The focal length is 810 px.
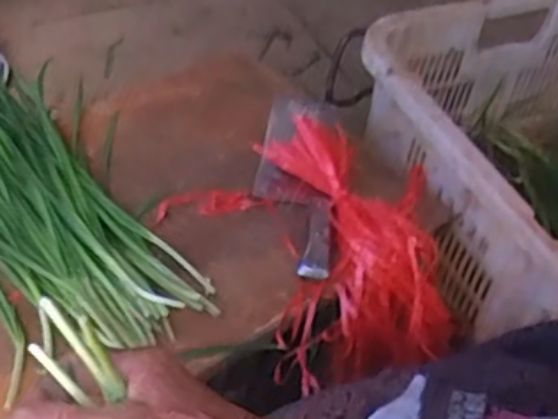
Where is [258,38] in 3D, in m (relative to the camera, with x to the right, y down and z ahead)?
(-0.045, -0.350, 1.705)

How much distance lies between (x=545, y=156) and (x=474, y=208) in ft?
0.800

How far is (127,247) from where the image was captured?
0.752m

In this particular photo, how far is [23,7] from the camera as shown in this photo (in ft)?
5.458

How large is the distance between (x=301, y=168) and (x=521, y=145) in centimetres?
34.2

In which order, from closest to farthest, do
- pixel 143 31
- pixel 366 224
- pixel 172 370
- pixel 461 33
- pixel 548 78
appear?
pixel 172 370 → pixel 366 224 → pixel 461 33 → pixel 548 78 → pixel 143 31

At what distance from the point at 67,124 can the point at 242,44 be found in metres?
0.903

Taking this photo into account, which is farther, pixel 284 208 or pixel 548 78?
pixel 548 78

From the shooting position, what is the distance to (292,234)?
0.809 m

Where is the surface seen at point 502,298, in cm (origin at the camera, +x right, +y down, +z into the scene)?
(22.5, 9.1, 84.4)

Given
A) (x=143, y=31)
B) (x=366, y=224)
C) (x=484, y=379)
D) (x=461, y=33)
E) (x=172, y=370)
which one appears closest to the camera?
(x=172, y=370)

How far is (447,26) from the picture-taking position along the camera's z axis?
104.6cm

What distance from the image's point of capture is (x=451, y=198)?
3.013 feet

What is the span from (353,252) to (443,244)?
193 mm

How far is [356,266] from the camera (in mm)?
786

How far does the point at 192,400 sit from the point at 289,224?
0.440 metres

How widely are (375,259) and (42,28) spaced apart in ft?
3.362

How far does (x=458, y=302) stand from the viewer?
3.073ft

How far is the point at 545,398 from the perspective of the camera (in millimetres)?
464

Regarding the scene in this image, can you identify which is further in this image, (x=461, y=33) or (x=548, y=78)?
(x=548, y=78)

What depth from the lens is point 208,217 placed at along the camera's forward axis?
0.812 meters

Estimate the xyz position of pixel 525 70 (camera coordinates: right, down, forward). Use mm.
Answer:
(340, -192, 1185)

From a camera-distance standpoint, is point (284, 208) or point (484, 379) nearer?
point (484, 379)
